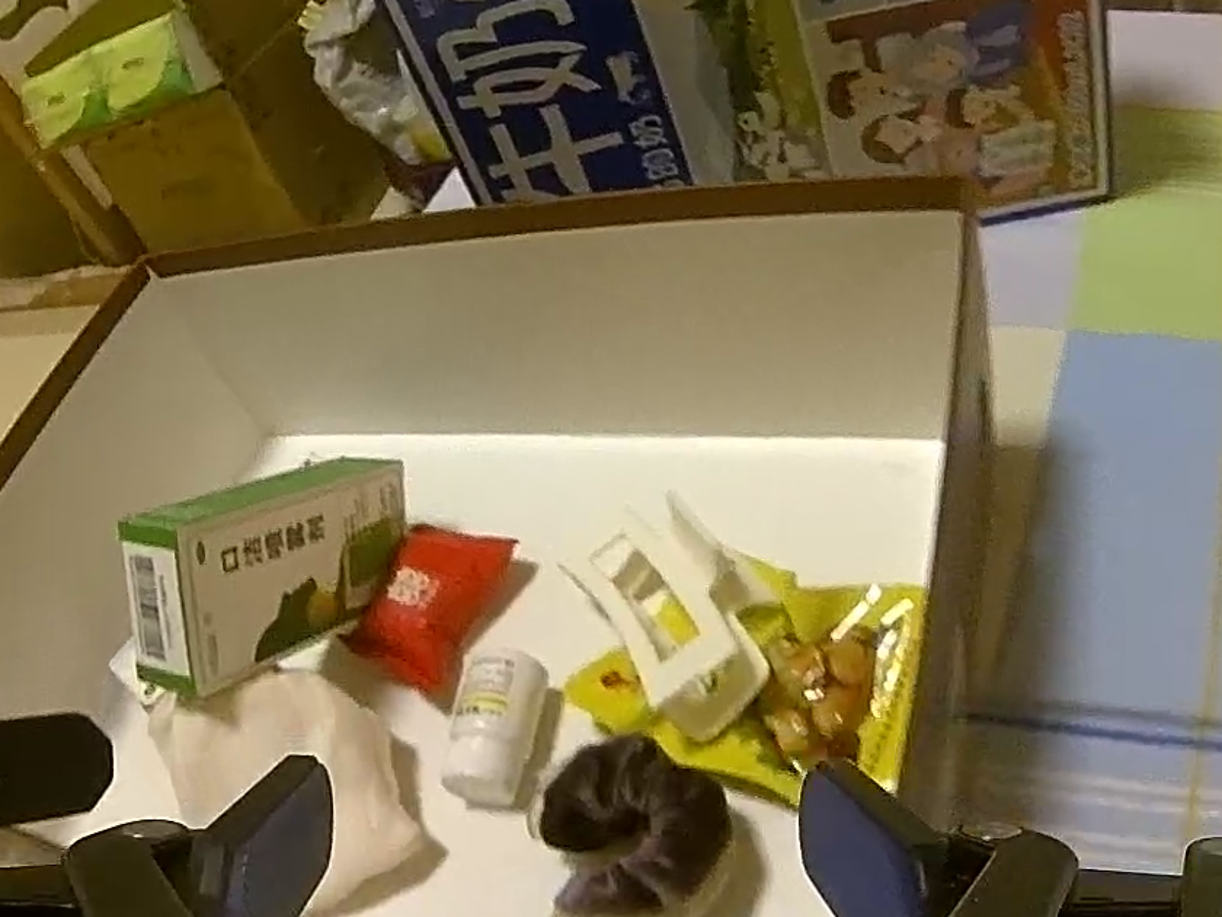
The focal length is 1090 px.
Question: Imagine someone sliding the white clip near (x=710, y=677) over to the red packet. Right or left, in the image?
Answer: Left.

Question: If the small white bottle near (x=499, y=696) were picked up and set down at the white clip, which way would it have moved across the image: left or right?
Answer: Right.

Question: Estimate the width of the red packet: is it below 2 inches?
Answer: Yes.

